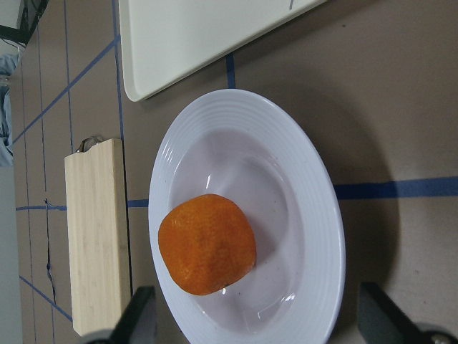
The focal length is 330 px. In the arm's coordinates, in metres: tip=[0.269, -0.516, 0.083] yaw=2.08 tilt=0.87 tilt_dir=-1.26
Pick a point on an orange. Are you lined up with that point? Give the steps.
Orange: at (207, 246)
Going straight down, the gripper lands at: (321, 274)
Error right in the image: about -0.070 m
Error up in the image: about 0.012 m
Image right, in the arm's axes = (cos(yaw), sin(yaw)) = (cos(2.08), sin(2.08)) = (-0.487, 0.873)
Image up, in the arm's axes = (-sin(yaw), cos(yaw)) = (-0.873, -0.487)
Move = error right * image right + error up * image up = -0.070 * (-0.487, 0.873) + 0.012 * (-0.873, -0.487) = (0.024, -0.067) m
Target = tip + move = (0.269, -0.516) + (0.024, -0.067) = (0.293, -0.583) m
Distance to move = sqrt(0.024^2 + (-0.067)^2) = 0.071 m
Lined up (within 0.02 m)? 0.071 >= 0.02, so no
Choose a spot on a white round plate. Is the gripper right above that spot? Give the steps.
White round plate: at (232, 146)
Going straight down, the gripper lands at: (321, 274)
Error right in the image: about -0.082 m
Error up in the image: about 0.086 m
Image right, in the arm's axes = (cos(yaw), sin(yaw)) = (cos(2.08), sin(2.08)) = (-0.487, 0.873)
Image up, in the arm's axes = (-sin(yaw), cos(yaw)) = (-0.873, -0.487)
Move = error right * image right + error up * image up = -0.082 * (-0.487, 0.873) + 0.086 * (-0.873, -0.487) = (-0.035, -0.113) m
Target = tip + move = (0.269, -0.516) + (-0.035, -0.113) = (0.234, -0.629) m
Distance to move = sqrt((-0.035)^2 + (-0.113)^2) = 0.118 m
Lined up (within 0.02 m)? 0.118 >= 0.02, so no
